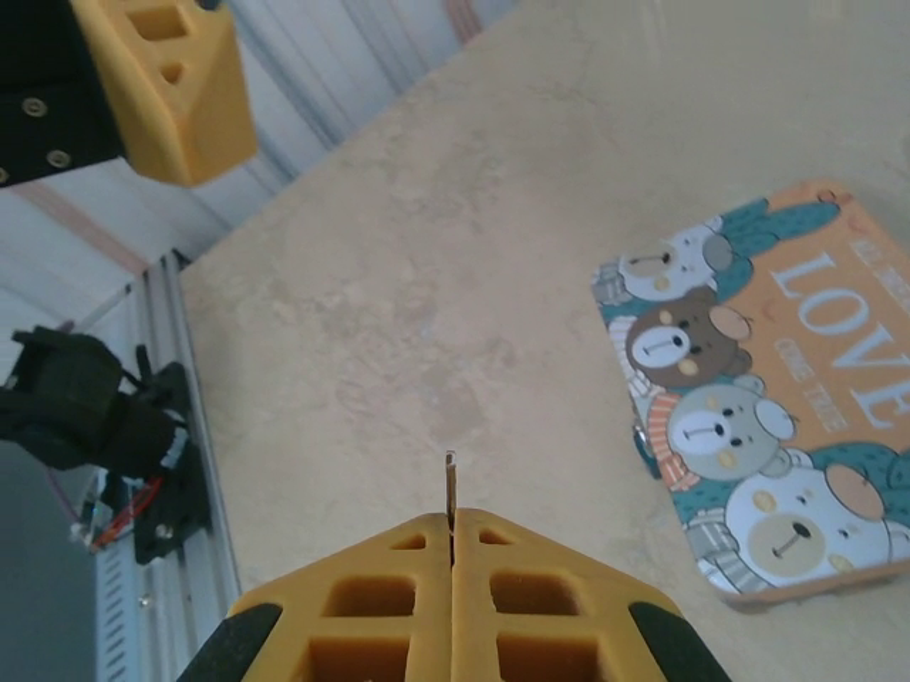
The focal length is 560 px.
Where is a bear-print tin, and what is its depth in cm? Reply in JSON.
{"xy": [759, 326], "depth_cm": 25.3}
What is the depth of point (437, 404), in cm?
40.3
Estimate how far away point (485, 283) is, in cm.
44.4
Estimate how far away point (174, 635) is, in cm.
39.8
